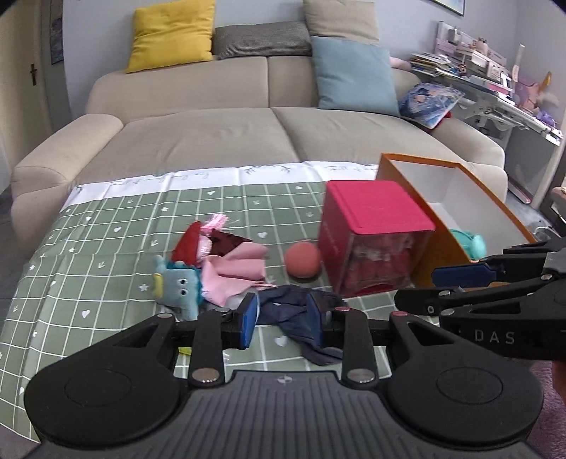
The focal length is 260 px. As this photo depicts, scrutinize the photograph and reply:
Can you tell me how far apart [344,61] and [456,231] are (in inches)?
39.51

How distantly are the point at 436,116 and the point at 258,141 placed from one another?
86.2cm

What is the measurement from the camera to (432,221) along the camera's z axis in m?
0.312

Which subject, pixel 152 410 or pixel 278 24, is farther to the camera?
pixel 278 24

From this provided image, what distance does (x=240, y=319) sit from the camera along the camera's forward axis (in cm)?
9.9

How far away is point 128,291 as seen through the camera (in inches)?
12.63

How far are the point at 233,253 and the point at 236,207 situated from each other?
0.144 metres

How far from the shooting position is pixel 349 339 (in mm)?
78

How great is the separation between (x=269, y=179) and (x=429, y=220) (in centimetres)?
36.4

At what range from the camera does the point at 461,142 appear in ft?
2.974

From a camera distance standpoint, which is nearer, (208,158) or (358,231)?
(358,231)

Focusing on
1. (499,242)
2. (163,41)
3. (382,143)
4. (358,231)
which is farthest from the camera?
(163,41)

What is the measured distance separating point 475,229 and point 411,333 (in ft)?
1.621

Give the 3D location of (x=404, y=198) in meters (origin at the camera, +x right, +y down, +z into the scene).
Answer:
(0.158, -0.049, 0.325)

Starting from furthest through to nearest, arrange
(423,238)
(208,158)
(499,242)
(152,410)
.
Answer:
1. (208,158)
2. (499,242)
3. (423,238)
4. (152,410)

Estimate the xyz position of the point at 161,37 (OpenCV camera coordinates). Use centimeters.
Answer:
(-58.7, -93.6, 87.8)

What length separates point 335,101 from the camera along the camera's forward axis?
40.62 inches

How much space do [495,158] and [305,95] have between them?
93.6 centimetres

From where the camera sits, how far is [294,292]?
32.8 centimetres

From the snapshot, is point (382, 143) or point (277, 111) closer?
point (382, 143)

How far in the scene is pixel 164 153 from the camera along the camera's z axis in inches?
26.49

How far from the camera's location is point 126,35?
88.1cm

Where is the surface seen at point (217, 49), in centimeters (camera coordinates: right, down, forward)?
(-32.6, -88.6, 99.9)
